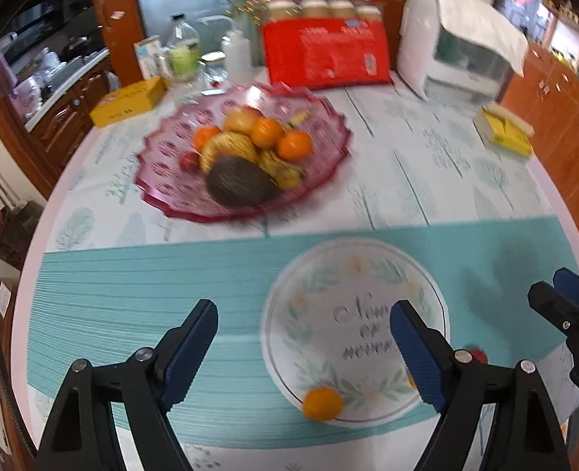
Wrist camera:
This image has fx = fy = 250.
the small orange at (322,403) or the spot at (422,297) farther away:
the spot at (422,297)
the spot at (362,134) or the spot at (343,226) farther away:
the spot at (362,134)
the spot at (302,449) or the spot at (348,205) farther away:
the spot at (348,205)
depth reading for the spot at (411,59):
42.7 centimeters
